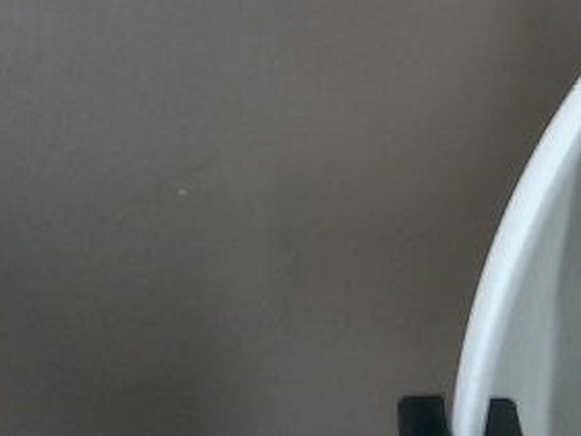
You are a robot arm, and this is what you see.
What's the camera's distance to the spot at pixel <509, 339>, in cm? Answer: About 16.2 cm from the camera.
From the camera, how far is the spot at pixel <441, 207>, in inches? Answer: I'd estimate 8.7 in.
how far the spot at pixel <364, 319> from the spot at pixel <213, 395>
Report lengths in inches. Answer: Close to 1.5 in.
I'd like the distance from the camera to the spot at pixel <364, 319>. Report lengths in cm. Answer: That's 22.5 cm.
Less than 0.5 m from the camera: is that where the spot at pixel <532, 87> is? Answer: Yep.
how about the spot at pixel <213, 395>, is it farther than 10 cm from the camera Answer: Yep.
